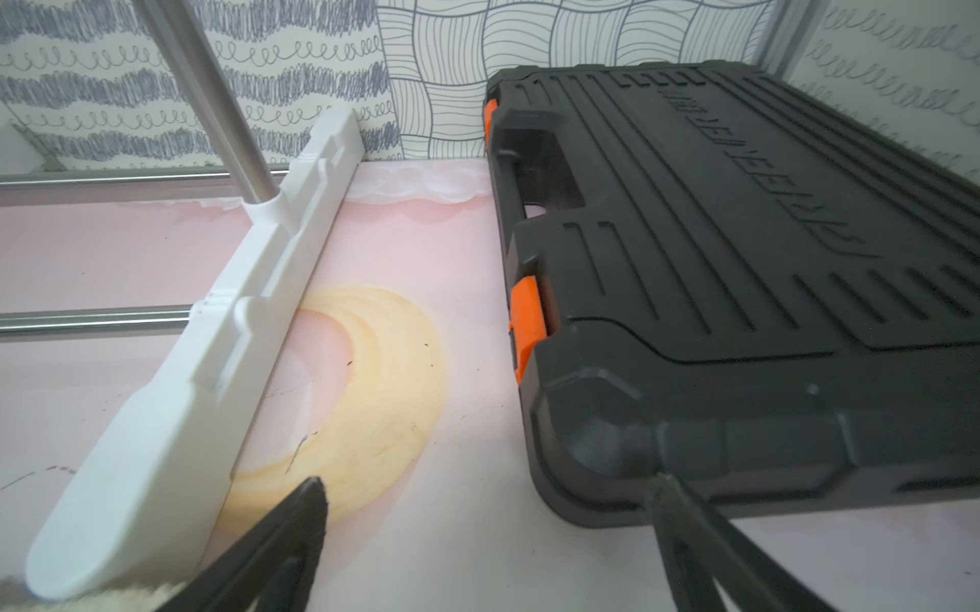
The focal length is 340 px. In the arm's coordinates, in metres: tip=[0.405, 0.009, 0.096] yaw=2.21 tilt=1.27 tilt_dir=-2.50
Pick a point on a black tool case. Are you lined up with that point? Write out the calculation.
Black tool case: at (750, 253)
Going straight down, the gripper lands at: (488, 563)
Gap right in the picture: about 0.122 m
Gap up in the picture: about 0.096 m
Picture right, in the arm's axes = (cos(yaw), sin(yaw)) = (cos(2.21), sin(2.21)) = (-0.597, 0.803)
Picture up, in the arm's axes = (-sin(yaw), cos(yaw)) = (-0.803, -0.597)
Move = gap right * picture right + gap up * picture up = 0.122 * (-0.597, 0.803) + 0.096 * (-0.803, -0.597) = (-0.150, 0.041) m
New position = tip + move = (0.405, 0.009) + (-0.150, 0.041) = (0.255, 0.050) m
Distance to move = sqrt((-0.150)^2 + 0.041^2) = 0.156 m
Lined up (within 0.02 m)? 0.156 >= 0.02, so no
